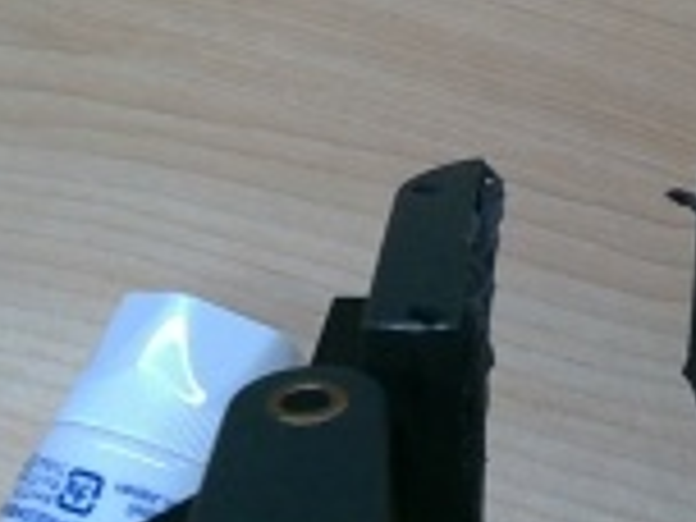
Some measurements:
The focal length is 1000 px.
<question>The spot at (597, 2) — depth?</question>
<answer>Roughly 24.5 centimetres from the viewpoint.</answer>
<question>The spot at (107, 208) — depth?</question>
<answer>Roughly 23.4 centimetres from the viewpoint.</answer>
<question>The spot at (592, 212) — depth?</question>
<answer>Roughly 21.3 centimetres from the viewpoint.</answer>
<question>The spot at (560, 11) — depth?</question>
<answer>Roughly 24.5 centimetres from the viewpoint.</answer>
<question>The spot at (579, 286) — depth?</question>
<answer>Roughly 20.4 centimetres from the viewpoint.</answer>
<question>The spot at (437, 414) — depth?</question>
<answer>Roughly 7.9 centimetres from the viewpoint.</answer>
